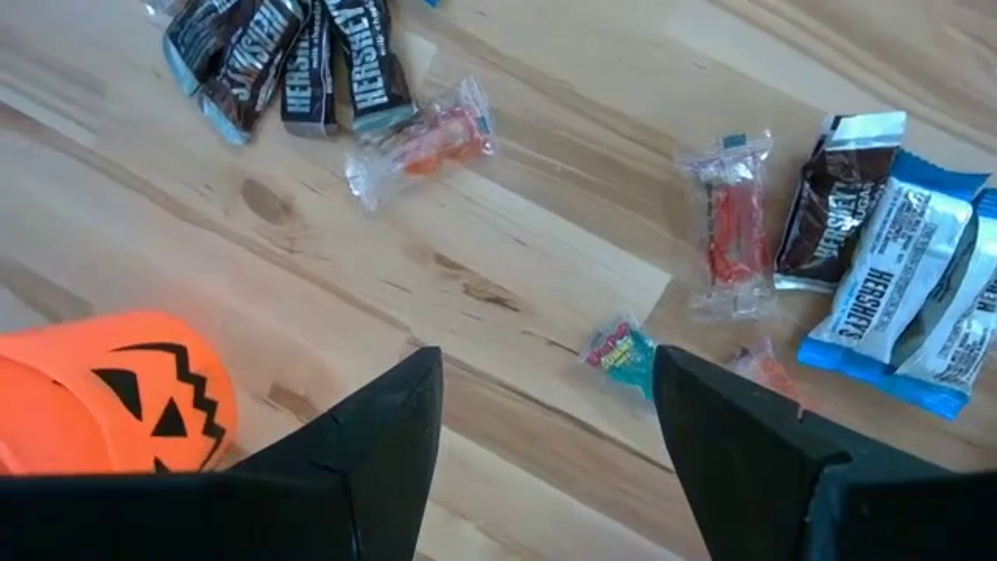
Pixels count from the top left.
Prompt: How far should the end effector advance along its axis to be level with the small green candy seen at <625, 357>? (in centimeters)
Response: I'd say 11.4 cm.

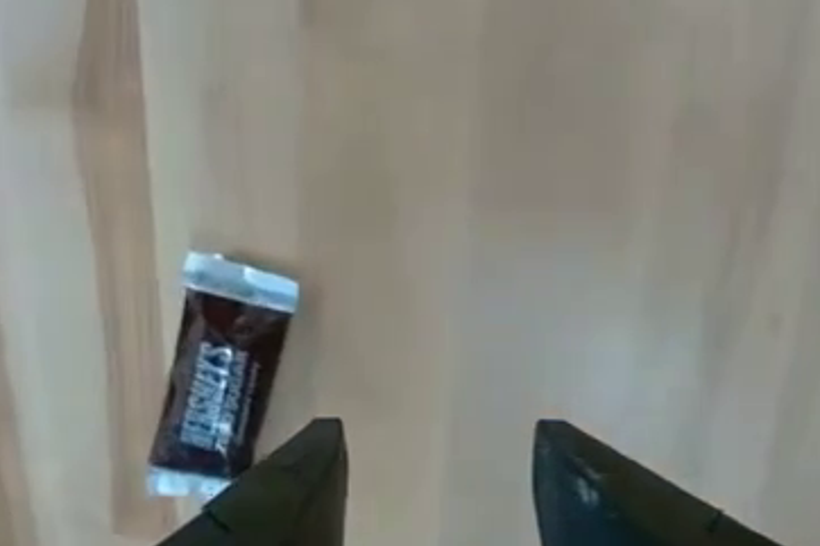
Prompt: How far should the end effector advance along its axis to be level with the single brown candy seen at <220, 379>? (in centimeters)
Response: I'd say 9.6 cm.

